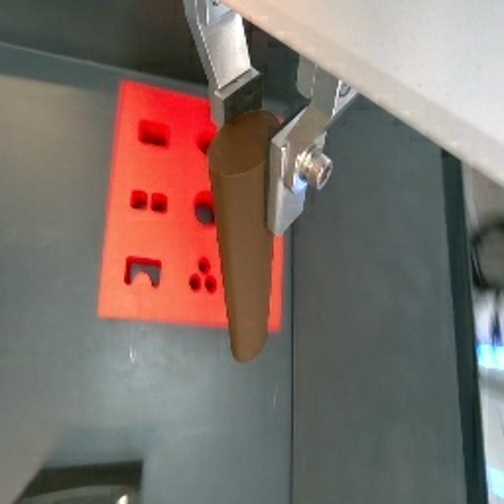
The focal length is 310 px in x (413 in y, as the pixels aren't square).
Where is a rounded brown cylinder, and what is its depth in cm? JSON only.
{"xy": [239, 154], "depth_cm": 12.6}
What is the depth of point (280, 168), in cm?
11.7
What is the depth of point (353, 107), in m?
0.454
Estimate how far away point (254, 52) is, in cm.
44.0
